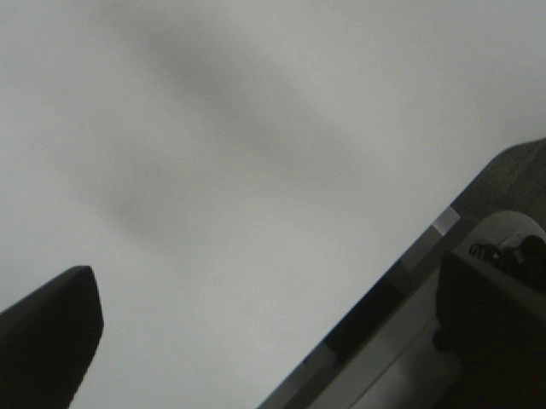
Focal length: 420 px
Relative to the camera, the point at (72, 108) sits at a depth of 26.1 centimeters.
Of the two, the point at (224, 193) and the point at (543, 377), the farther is the point at (224, 193).
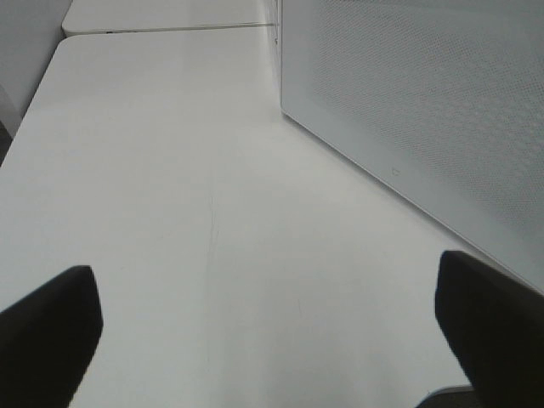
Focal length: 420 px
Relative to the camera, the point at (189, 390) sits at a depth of 33.8 centimeters.
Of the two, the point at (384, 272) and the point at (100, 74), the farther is the point at (100, 74).
